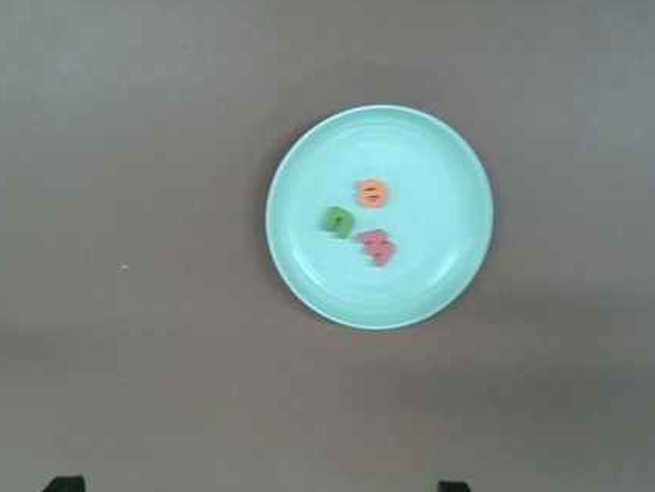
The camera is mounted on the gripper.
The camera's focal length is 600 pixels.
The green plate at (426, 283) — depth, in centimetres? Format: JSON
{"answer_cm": 55.7}
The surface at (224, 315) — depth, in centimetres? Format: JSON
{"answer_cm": 56.8}
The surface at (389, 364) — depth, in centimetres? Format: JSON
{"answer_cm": 57.8}
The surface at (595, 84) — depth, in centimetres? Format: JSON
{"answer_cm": 53.7}
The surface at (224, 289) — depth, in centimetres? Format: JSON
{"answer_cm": 56.3}
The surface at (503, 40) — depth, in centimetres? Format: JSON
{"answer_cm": 53.0}
